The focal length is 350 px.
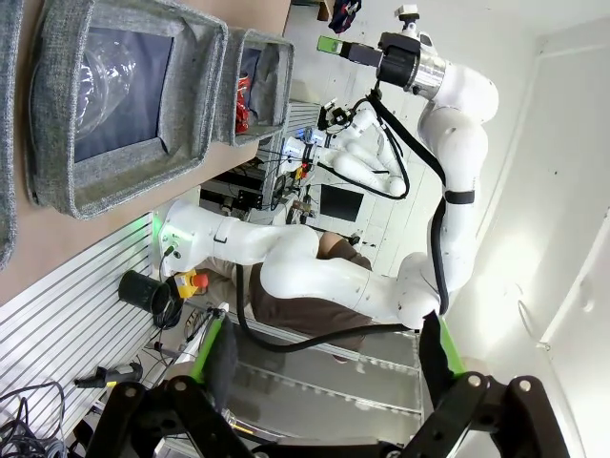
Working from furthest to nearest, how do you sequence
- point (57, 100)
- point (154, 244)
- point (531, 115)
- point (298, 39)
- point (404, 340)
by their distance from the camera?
1. point (404, 340)
2. point (298, 39)
3. point (531, 115)
4. point (154, 244)
5. point (57, 100)

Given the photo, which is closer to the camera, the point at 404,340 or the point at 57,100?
the point at 57,100

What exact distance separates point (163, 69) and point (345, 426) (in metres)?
3.04

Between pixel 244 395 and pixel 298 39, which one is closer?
pixel 244 395

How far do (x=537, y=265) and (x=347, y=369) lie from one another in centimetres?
210.2

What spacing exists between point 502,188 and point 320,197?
77.98 inches

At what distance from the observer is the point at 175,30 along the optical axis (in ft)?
1.33

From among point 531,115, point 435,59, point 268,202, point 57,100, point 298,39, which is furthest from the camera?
point 298,39

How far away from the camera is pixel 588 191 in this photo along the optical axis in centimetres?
175.4

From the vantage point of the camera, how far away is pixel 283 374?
312.6 centimetres

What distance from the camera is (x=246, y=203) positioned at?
6.601ft

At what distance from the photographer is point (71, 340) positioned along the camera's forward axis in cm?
56.0

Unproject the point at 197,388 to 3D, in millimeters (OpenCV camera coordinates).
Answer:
(-34, 47, 95)

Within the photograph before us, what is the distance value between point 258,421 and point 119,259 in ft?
7.93

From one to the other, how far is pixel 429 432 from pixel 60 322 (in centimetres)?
67.8

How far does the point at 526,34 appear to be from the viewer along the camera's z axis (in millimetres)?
2604

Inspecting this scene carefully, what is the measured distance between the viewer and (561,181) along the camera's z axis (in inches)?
83.40

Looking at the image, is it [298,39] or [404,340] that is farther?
[404,340]

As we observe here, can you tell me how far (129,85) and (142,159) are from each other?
0.15m

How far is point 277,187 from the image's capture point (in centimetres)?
204.4

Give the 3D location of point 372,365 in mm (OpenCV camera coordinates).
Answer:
(685, 1403, 3486)

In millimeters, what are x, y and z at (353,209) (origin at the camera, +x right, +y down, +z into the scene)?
(376, -211, 2874)

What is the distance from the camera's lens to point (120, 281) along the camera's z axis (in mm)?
717
